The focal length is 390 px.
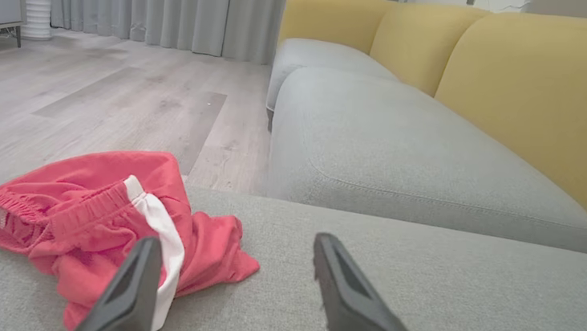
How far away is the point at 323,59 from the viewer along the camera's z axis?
1900 millimetres

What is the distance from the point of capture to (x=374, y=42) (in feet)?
9.137

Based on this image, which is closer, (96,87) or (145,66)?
(96,87)

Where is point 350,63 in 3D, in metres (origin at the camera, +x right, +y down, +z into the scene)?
(0.253, -0.464, 1.941)

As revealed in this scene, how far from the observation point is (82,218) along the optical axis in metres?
0.219

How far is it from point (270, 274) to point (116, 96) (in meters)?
1.904

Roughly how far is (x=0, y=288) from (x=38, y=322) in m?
0.050

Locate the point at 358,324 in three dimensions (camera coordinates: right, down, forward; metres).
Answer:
(0.013, 0.032, 0.077)

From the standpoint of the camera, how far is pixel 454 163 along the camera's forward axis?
789 mm

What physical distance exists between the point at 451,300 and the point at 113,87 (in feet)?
7.085

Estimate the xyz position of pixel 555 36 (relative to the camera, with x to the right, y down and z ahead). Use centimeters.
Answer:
(66.8, -32.7, 113.6)

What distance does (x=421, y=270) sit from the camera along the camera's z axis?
378 mm

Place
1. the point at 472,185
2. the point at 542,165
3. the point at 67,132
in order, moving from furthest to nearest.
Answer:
the point at 67,132 → the point at 542,165 → the point at 472,185

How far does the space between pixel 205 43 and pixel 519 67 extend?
2998 millimetres

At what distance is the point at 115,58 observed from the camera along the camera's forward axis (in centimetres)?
281.9

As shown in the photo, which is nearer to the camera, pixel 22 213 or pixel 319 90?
pixel 22 213

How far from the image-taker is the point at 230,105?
2.249m

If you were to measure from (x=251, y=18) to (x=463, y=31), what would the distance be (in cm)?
238.2

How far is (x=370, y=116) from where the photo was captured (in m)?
0.993

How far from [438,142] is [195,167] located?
32.49 inches

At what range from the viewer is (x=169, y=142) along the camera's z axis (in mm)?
1535

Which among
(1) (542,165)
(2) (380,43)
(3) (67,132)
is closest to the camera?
(1) (542,165)

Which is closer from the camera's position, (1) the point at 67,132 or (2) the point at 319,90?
(2) the point at 319,90
